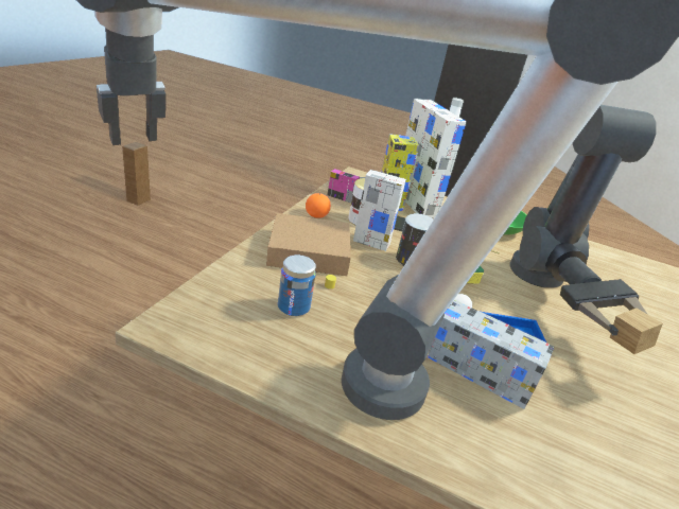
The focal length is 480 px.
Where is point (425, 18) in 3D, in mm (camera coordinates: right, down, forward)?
(85, -231, 467)

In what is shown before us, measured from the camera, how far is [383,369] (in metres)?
0.681

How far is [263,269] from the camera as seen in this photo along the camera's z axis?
100.5 centimetres

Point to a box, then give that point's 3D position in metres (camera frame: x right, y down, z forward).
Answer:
(490,353), at (0.246, 0.161, 0.774)

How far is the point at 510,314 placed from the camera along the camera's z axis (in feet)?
3.300

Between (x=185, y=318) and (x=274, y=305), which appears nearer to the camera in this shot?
(x=185, y=318)

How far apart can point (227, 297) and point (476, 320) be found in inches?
18.05

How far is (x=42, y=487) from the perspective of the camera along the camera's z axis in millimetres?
1296

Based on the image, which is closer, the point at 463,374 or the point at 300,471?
the point at 463,374

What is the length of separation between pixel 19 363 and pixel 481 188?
1.733 meters

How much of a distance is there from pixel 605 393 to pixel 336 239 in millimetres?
596

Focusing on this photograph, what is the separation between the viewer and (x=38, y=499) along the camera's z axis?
1266 millimetres

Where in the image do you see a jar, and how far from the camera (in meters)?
(296,285), 0.847 meters

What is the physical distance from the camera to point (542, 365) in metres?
0.734

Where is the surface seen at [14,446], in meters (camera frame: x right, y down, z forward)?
(-0.943, 0.558, 1.380)

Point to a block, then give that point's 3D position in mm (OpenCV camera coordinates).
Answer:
(636,331), at (488, 126, 783)

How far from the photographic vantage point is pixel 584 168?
954 millimetres

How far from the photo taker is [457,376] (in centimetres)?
82.0

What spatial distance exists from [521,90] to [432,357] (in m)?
0.499

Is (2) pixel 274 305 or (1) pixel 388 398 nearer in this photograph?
(1) pixel 388 398
